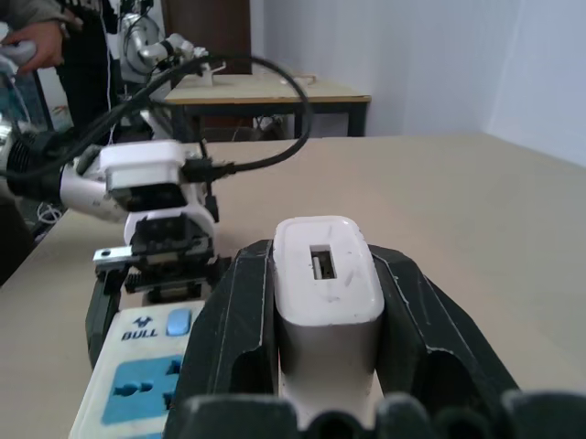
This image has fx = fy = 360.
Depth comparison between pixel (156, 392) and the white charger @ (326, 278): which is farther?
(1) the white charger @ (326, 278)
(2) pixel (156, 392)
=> 2
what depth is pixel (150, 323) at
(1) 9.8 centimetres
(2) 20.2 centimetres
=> 2
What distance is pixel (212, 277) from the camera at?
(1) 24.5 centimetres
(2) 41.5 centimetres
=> 1
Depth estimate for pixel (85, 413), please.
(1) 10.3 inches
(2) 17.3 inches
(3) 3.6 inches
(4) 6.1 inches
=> 4
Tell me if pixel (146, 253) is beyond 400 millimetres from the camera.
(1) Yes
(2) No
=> 2
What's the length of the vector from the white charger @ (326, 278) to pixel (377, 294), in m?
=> 0.012 metres
